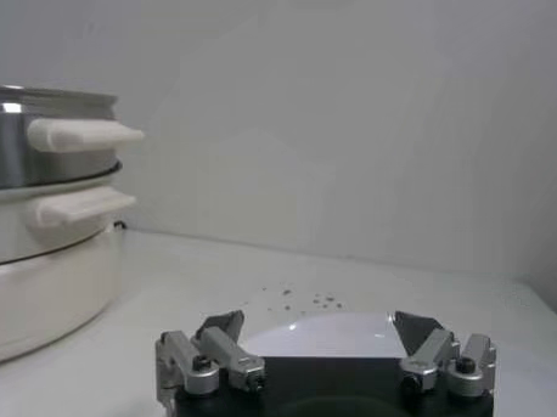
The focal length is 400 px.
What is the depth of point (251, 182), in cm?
64.1
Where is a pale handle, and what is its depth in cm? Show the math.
Pixel: (55, 135)
Endpoints: (27, 135), (142, 137)
Size in pixels = sqrt((142 - 27)^2 + (137 - 135)^2) = 115 px
Physical size: about 9.2 cm
Distance = focal length * physical size / size in pixels = 400 * 9.2 / 115 = 32.0 cm
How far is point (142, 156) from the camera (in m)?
0.664
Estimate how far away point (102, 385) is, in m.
0.318
